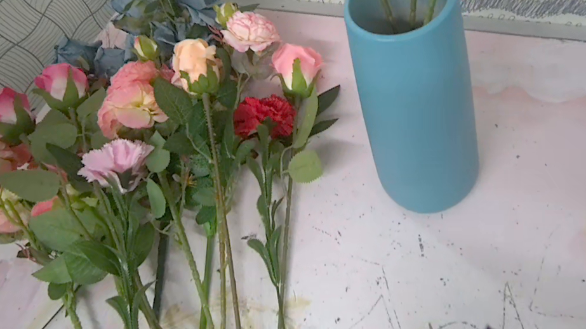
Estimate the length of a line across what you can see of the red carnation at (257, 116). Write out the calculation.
True size ≈ 6.5 cm
Opposite edges: (233, 116), (294, 116)
Apparent size = 294 - 233 = 61 px
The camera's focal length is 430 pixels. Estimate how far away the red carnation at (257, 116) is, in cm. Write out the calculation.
Distance from the camera = focal length × true size / apparent size = 430 × 6.5 / 61 = 45.8 cm
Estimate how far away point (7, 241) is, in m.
0.49
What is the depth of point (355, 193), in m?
0.44
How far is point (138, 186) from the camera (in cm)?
43.8
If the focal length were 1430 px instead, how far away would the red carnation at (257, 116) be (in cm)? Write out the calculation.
Distance from the camera = focal length × true size / apparent size = 1430 × 6.5 / 61 = 152.4 cm
